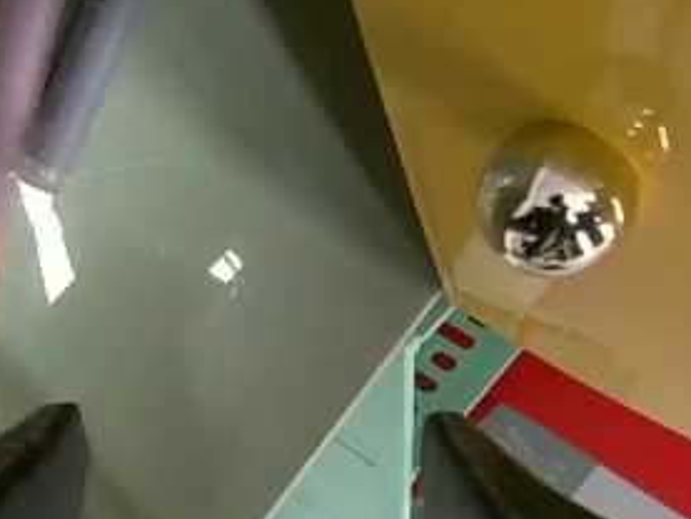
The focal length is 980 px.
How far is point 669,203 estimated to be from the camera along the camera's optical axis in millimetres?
143

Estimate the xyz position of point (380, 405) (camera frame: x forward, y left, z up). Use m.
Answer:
(0.304, -0.011, -0.046)

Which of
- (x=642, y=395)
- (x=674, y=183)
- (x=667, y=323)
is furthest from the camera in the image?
(x=642, y=395)

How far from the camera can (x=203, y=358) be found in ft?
0.786

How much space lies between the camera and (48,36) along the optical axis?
205mm

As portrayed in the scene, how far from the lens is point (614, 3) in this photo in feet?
0.376

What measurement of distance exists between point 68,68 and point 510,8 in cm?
11.4

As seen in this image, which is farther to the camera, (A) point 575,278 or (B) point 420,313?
(B) point 420,313

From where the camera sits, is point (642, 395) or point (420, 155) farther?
point (642, 395)

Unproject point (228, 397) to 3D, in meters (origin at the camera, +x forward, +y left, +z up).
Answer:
(0.238, 0.029, -0.034)

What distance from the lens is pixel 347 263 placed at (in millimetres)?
247

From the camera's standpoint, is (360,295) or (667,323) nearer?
(667,323)

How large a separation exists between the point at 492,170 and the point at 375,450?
7.85 inches

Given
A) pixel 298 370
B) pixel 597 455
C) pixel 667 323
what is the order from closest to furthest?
pixel 667 323 < pixel 298 370 < pixel 597 455

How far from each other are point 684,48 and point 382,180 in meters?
0.136

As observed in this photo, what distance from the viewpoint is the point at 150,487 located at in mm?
230

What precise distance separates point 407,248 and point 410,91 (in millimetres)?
92

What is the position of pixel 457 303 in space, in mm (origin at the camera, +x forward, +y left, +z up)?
(241, -27, -11)

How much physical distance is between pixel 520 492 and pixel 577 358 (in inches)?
4.74

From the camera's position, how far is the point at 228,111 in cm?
23.9

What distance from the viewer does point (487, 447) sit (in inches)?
4.84

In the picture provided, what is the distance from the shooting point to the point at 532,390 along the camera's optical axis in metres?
0.367

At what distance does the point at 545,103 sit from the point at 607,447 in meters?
0.241
